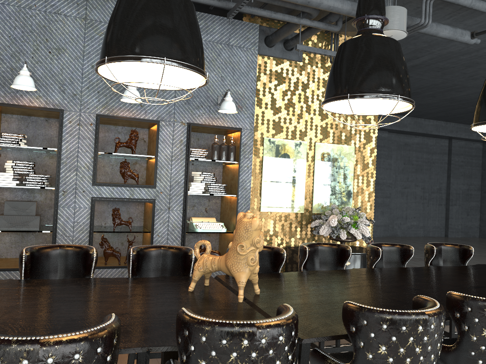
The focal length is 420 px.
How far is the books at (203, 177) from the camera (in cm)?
563.3
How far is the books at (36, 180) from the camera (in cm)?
491.5
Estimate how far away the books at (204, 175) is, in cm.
561.7
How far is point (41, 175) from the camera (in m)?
4.900
